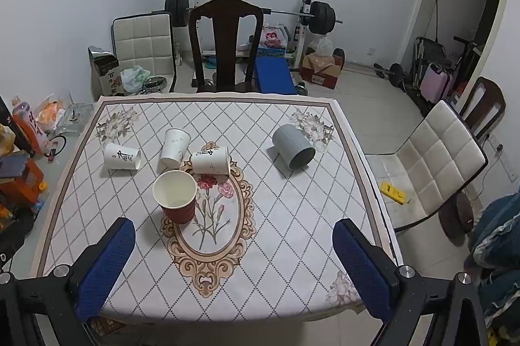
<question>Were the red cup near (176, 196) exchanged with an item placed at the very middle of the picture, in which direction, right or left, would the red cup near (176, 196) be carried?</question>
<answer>right</answer>
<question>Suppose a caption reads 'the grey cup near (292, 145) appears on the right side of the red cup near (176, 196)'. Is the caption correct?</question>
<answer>yes</answer>
